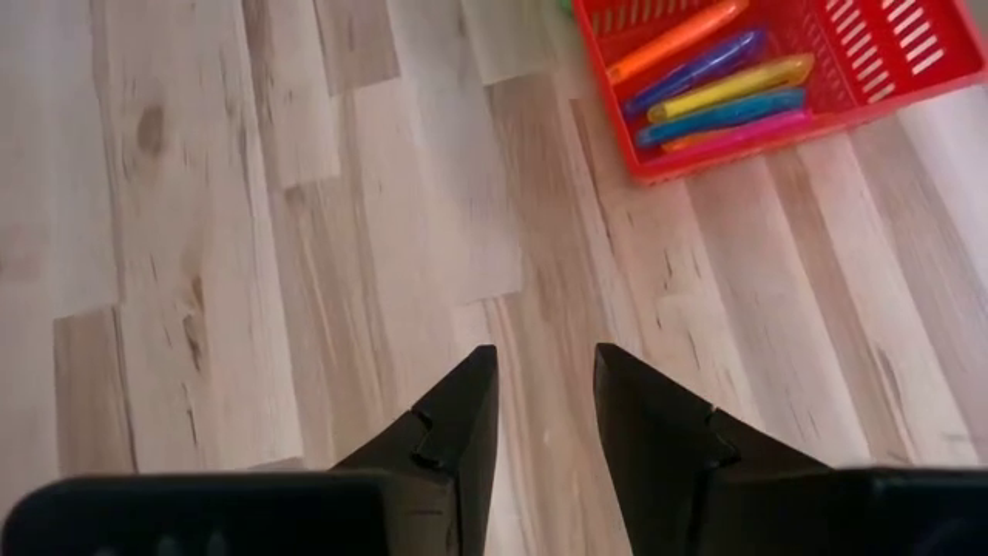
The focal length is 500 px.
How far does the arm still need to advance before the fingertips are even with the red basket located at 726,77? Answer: About 187 millimetres.
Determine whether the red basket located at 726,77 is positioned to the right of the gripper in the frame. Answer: Yep
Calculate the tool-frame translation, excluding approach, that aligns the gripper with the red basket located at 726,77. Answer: 105 millimetres to the right, 63 millimetres up.
